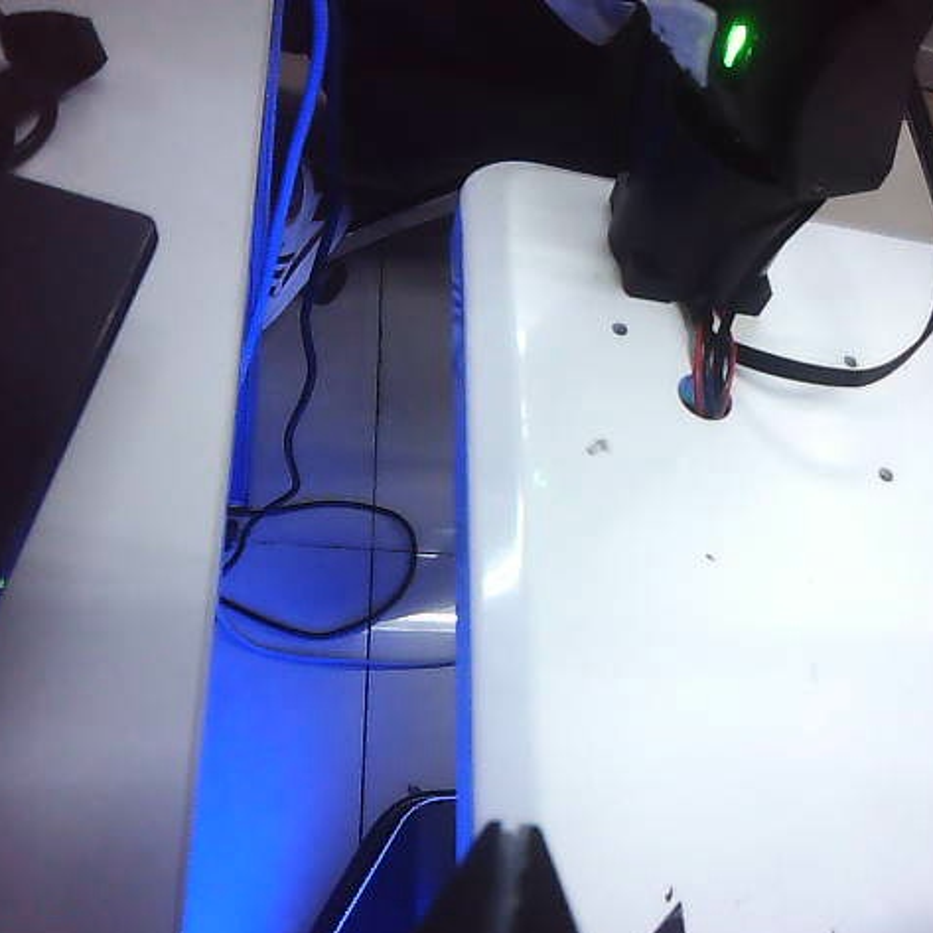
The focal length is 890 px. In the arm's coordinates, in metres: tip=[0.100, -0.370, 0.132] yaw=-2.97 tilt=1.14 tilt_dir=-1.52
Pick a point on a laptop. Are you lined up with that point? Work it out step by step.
Laptop: at (32, 375)
Where the gripper would land if lowered vertically: below the image
Offset right in the image ≈ -0.086 m
Offset up in the image ≈ 0.084 m
Image right, in the arm's axes = (cos(yaw), sin(yaw)) = (cos(-2.97), sin(-2.97)) = (-0.985, -0.171)
Image up, in the arm's axes = (-sin(yaw), cos(yaw)) = (0.171, -0.985)
Move = offset right · image right + offset up · image up = -0.086 · (-0.985, -0.171) + 0.084 · (0.171, -0.985) = (0.099, -0.068) m
New position = tip + move = (0.100, -0.370) + (0.099, -0.068) = (0.199, -0.438) m
Length of the move = √(0.099² + (-0.068)²) = 0.120 m
Lined up (within 0.02 m)? 0.120 ≥ 0.02, so no
